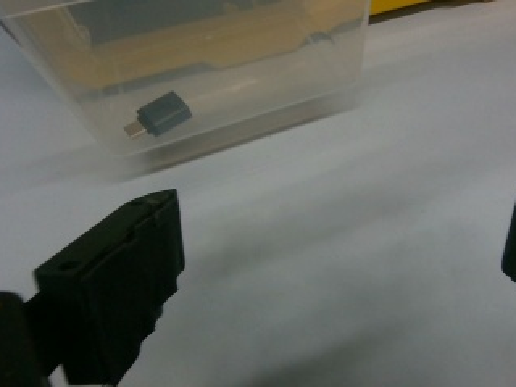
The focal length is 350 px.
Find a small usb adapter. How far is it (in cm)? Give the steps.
Location: (165, 113)
Endpoints: (126, 133), (184, 104)
Apparent size = √((184 − 126)² + (133 − 104)²) = 65 px
Real size ≈ 2.7 cm
Distance from the camera = focal length × real size ÷ apparent size = 350 × 2.7 ÷ 65 = 14.5 cm
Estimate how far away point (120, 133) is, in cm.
14.4
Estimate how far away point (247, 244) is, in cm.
14.6
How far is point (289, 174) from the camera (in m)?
0.164
